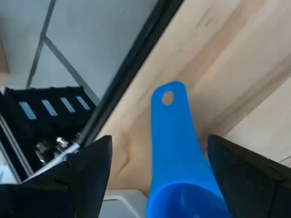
Quick sanity check: the black frame rail at pixel column 127, row 79 more than 30 cm out from the camera? (yes/no)
no

Could you check which is nearer to the camera, the spot at pixel column 221, row 116 or the spot at pixel column 39, row 12? Answer in a sentence.
The spot at pixel column 221, row 116 sits closer.

Of the spot at pixel column 61, row 69 and the spot at pixel column 58, row 90, which has the smaller depth? Answer in a sentence.
Pretty sure it's the spot at pixel column 58, row 90.

Work out how far the spot at pixel column 142, row 175 is from the camera's viewpoint. I need it in cm. Tell me briefly.
Around 20.6 cm.

If I drew a straight line from the spot at pixel column 39, row 12 to the black frame rail at pixel column 127, row 79, how long would it be? I need it in cm. Tell me briefly.
Straight line: 205.6 cm.

How much greater is the camera distance to the spot at pixel column 14, row 35 than to the spot at pixel column 266, row 89? I need it in cm. Answer in a sentence.
It's 198.3 cm deeper.

